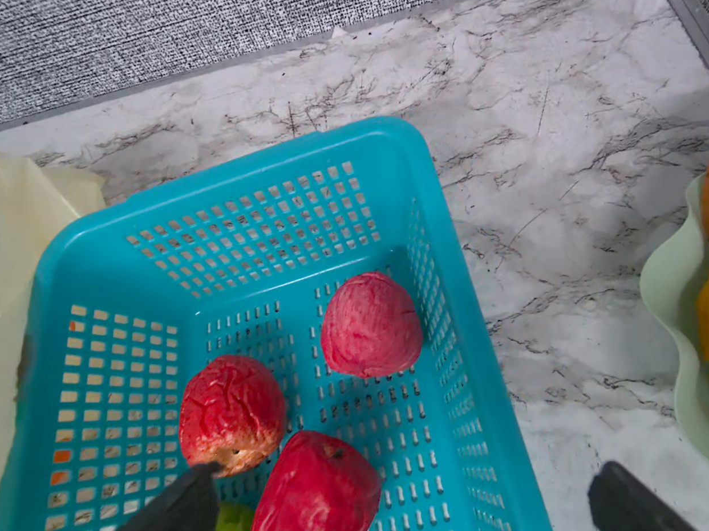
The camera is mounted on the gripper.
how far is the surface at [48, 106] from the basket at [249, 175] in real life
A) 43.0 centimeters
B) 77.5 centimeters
A)
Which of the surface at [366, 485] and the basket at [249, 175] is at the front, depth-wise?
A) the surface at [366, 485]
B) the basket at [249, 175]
A)
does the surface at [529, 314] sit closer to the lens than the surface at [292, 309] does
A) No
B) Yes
B)
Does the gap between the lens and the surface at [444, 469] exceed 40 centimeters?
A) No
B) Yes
A)
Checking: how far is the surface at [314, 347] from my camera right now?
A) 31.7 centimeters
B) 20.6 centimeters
A)
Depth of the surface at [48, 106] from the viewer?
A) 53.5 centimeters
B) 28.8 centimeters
A)
